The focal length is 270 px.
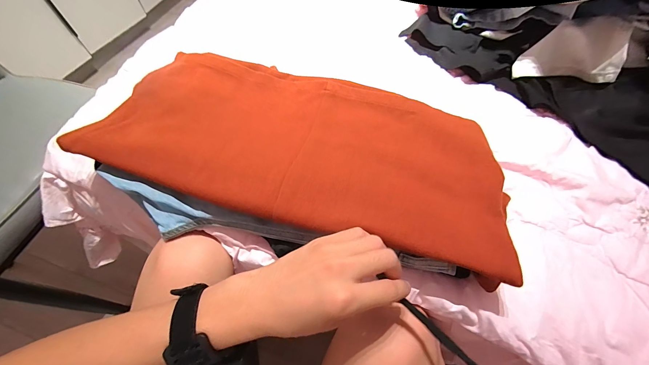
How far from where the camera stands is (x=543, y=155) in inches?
15.25

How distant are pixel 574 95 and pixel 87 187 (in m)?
0.782

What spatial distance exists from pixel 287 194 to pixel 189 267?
15.2 cm

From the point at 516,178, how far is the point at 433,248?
0.215m

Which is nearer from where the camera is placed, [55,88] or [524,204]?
[524,204]

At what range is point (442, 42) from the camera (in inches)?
21.21

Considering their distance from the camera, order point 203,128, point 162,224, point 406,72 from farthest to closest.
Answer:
point 406,72, point 203,128, point 162,224

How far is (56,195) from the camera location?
44.8 cm

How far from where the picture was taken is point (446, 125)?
370 mm

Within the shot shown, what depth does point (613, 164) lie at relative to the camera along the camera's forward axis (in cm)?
39.4

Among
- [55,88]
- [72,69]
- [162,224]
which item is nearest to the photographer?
[162,224]

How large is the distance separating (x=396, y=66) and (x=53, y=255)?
3.780 feet

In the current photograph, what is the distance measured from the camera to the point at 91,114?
49.9cm

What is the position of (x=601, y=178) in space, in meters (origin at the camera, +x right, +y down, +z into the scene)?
(0.373, -0.006, 0.368)

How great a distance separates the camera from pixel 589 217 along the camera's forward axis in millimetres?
350

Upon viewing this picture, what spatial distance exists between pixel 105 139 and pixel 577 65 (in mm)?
720

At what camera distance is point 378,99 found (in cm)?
38.8

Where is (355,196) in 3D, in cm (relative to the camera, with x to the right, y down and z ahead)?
(3.3, 1.5, 29.8)

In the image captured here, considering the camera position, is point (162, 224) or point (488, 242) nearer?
point (488, 242)

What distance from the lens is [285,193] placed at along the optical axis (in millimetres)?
299

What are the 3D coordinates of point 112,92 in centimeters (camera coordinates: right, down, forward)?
(-40.6, -17.2, 52.2)

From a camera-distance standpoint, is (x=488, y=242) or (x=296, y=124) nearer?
(x=488, y=242)

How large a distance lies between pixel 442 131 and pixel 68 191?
573mm
